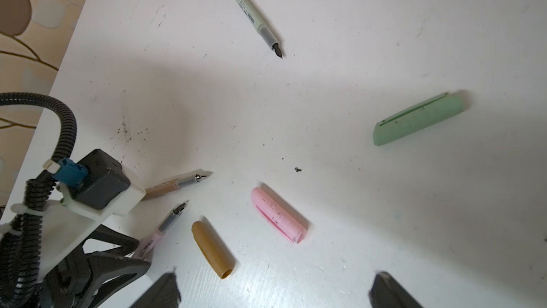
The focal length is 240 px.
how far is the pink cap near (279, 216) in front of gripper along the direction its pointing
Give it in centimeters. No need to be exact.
Close to 9 centimeters.

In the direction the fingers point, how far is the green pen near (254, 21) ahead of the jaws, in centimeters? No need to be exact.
24 centimeters more.

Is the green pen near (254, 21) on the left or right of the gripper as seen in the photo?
Going by the photo, left.

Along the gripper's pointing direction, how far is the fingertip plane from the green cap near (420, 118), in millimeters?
101 millimeters along the approach axis.

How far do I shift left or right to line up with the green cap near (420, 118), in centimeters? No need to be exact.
Something like 10 centimeters to the right.

